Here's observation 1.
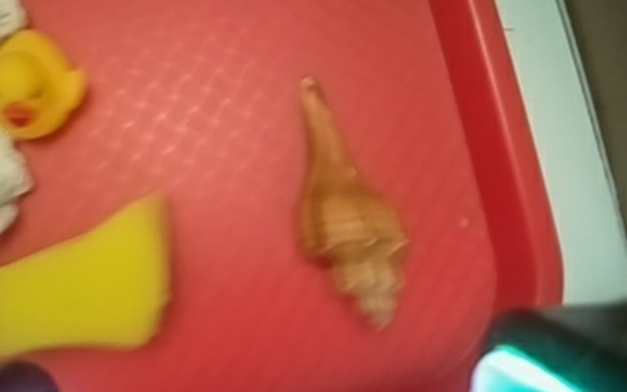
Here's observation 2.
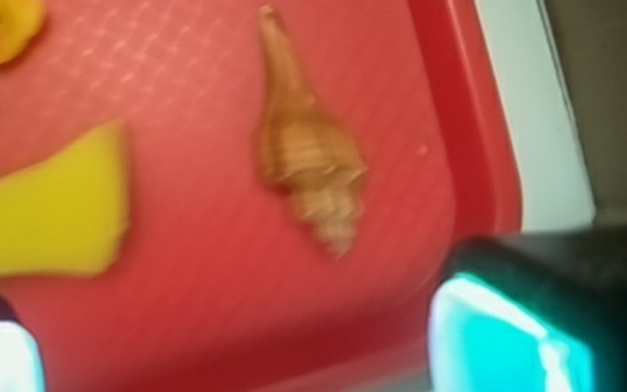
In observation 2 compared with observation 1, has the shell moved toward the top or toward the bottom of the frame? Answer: toward the top
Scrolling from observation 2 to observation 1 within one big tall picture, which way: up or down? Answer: up
